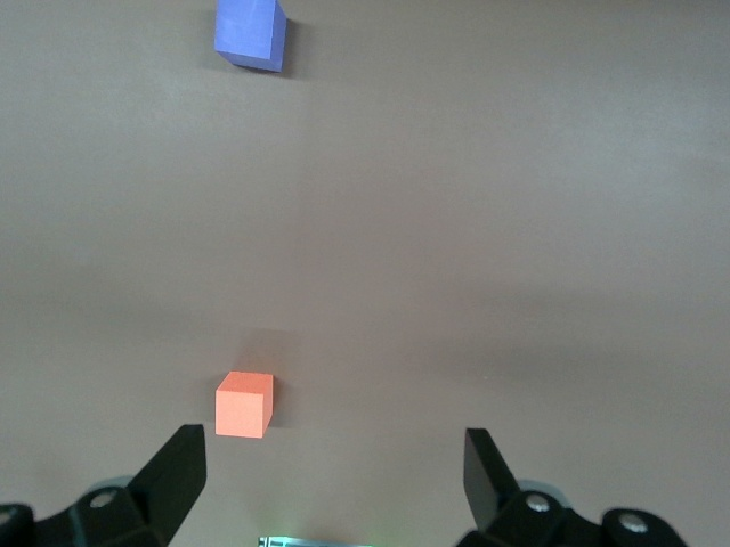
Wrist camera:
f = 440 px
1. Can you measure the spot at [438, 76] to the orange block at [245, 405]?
Somewhere around 47 centimeters.
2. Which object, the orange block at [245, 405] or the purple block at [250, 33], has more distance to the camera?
I'd go with the orange block.
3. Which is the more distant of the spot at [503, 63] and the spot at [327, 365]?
the spot at [327, 365]
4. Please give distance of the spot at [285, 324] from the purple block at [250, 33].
Somewhere around 35 centimeters.
